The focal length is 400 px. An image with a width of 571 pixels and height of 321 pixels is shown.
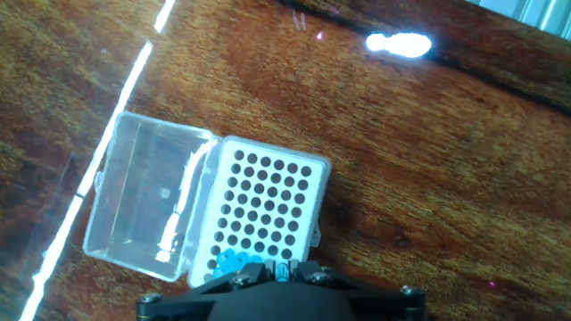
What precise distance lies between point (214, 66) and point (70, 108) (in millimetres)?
139

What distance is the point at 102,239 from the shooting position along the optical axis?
36.0cm

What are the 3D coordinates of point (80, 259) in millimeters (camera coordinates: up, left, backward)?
(-93, 186, -364)

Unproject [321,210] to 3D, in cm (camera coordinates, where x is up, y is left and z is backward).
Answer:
(-4.8, -3.0, -35.5)

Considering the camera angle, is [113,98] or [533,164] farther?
[113,98]

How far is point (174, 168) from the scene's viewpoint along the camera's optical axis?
36.3 centimetres

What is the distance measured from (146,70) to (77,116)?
0.250 feet

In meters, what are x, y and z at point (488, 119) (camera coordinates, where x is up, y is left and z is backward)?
(0.033, -0.173, -0.350)

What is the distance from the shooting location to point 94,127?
370 millimetres

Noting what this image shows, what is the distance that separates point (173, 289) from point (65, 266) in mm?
101

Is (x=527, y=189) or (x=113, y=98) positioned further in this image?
(x=113, y=98)

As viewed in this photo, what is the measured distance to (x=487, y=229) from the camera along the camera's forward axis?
34.5 cm

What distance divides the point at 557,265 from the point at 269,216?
0.249 m

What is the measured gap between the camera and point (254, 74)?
1.195ft

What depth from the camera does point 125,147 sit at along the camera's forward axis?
1.192 feet

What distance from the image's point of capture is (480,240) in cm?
34.5

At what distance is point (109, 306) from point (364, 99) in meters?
0.292

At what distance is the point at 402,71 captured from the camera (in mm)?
357

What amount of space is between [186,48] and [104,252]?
0.646 feet

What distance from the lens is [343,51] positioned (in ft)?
1.183

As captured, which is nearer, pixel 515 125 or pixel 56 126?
pixel 515 125
